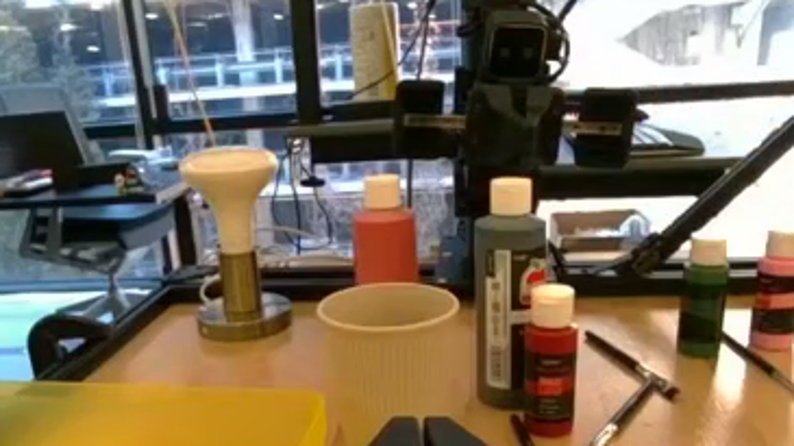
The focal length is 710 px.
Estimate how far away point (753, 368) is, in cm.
55.0
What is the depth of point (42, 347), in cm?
66.3
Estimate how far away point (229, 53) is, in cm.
337.4
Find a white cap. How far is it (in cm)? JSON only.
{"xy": [510, 188], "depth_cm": 47.5}
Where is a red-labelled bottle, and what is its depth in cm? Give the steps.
Pixel: (553, 336)
Opposite edges: (551, 283), (551, 436)
Span in pixels = 436 - 283 = 153 px
True span ≈ 10.3 cm
Distance = focal length * true span / span in pixels = 710 * 10.3 / 153 = 47.8 cm
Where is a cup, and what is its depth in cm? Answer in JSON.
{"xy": [399, 373], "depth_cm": 39.4}
